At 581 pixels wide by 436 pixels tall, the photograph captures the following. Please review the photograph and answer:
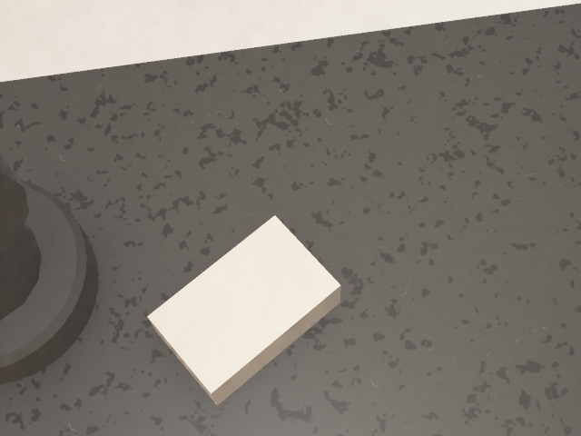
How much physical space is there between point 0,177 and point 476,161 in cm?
28.1

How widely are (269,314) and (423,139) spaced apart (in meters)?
0.147

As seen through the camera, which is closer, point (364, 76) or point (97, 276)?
point (97, 276)

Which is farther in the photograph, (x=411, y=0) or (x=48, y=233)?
(x=411, y=0)

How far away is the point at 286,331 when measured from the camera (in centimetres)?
45.5

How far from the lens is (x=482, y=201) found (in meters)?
0.508

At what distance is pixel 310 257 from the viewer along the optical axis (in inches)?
18.48

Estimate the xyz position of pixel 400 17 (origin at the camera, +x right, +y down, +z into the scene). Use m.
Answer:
(0.162, -0.293, 1.319)

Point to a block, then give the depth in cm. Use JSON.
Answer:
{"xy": [246, 309], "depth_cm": 45.9}

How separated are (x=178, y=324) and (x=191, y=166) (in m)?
0.108

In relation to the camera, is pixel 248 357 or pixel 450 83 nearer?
pixel 248 357

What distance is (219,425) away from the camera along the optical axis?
463 millimetres

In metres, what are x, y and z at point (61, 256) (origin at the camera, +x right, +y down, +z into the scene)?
(-0.119, 0.020, 0.467)

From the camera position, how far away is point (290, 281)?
46.4 cm

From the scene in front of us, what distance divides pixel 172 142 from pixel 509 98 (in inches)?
7.95

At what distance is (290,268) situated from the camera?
46.7 cm

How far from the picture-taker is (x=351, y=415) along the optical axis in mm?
463

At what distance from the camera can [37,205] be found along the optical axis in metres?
0.479
